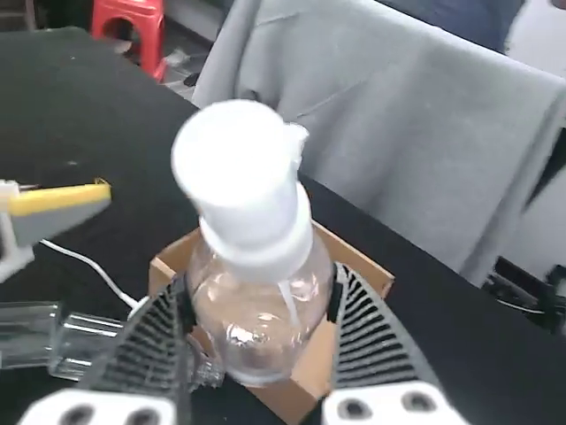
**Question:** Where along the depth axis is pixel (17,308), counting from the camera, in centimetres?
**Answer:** approximately 26.5 centimetres

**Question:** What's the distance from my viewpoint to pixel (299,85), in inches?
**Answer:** approximately 24.9 inches

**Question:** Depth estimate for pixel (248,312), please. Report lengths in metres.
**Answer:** approximately 0.109 metres

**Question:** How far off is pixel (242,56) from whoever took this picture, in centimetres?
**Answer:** approximately 65.0 centimetres

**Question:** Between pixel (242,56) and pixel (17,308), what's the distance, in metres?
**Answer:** approximately 0.507 metres

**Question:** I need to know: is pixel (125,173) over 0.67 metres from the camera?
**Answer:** no

